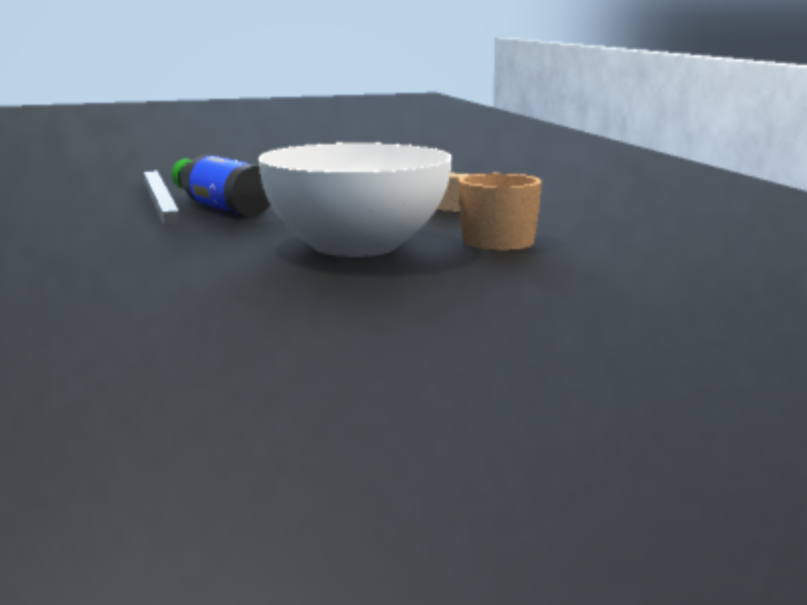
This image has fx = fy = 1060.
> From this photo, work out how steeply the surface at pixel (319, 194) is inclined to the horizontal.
78 degrees
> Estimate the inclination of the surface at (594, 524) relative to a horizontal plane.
0 degrees
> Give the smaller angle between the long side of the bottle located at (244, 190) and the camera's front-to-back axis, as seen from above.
41 degrees
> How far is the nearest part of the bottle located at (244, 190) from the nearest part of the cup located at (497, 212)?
19 cm
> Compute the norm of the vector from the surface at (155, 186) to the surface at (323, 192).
33 cm
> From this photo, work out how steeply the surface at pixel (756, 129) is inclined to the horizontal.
90 degrees
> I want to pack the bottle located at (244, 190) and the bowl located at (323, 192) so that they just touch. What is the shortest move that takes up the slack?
8 cm
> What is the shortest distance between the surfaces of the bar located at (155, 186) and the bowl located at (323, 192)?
11 cm
